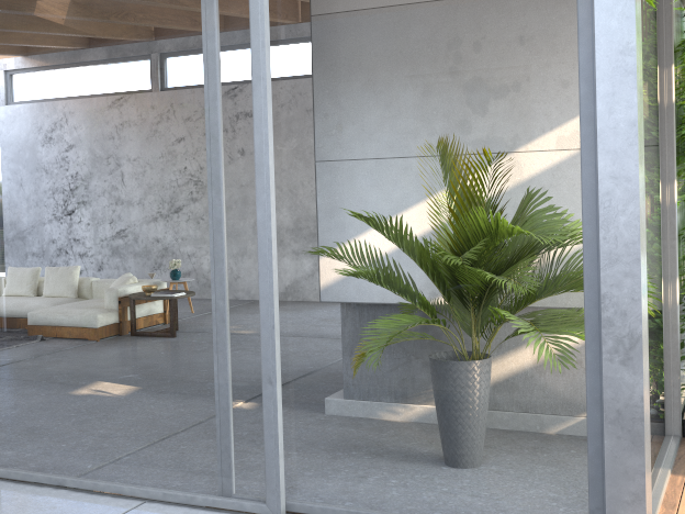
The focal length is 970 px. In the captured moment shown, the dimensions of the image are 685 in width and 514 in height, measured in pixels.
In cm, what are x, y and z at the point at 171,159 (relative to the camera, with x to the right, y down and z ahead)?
(-83, -47, 468)

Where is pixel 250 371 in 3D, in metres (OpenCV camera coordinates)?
(-0.43, 0.54, 4.60)

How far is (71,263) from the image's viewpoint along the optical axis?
16.3ft

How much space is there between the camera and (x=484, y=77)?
4.15 metres

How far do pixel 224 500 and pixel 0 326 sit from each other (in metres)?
1.58

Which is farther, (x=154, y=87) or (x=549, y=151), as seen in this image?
(x=154, y=87)

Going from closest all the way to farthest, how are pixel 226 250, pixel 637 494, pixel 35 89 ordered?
pixel 637 494 → pixel 226 250 → pixel 35 89

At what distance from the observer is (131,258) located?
4.81 m

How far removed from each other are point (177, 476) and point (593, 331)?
2.12 m

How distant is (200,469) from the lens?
4749mm

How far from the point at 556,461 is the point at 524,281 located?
757 millimetres

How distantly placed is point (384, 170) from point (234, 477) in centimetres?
163

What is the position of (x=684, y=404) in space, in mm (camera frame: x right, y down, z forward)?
(2120, 916, 6326)

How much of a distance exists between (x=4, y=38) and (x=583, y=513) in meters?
3.66

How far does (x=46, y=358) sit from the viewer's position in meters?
5.07

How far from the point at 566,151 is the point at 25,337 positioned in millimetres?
2944

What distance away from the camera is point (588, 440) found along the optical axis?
4.10 metres

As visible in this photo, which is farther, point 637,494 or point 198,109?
point 198,109

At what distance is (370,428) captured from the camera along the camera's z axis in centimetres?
448

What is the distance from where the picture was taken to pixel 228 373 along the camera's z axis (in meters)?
4.65

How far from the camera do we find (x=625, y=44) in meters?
3.84

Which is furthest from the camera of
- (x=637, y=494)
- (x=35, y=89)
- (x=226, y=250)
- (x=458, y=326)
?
(x=35, y=89)
